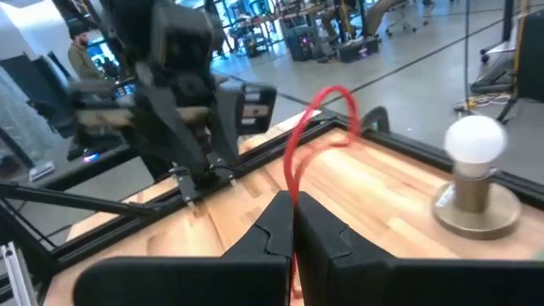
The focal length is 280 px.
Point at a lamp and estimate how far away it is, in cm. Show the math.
Pixel: (477, 207)
Edge pixels: (470, 237), (493, 119)
Size in the image = √((493 - 470)² + (237 - 119)²) = 120 px
Actual size ≈ 15.3 cm
Distance from the camera = focal length × actual size / size in the image = 280 × 15.3 / 120 = 35.7 cm
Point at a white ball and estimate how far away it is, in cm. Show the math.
Pixel: (477, 139)
Edge pixels: (476, 116), (476, 163)
Size in the image = 163 - 116 = 47 px
Actual size ≈ 5.6 cm
Distance from the camera = focal length × actual size / size in the image = 280 × 5.6 / 47 = 33.4 cm
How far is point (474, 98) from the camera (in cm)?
224.3
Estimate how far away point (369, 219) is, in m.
0.436
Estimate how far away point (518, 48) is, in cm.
185.4
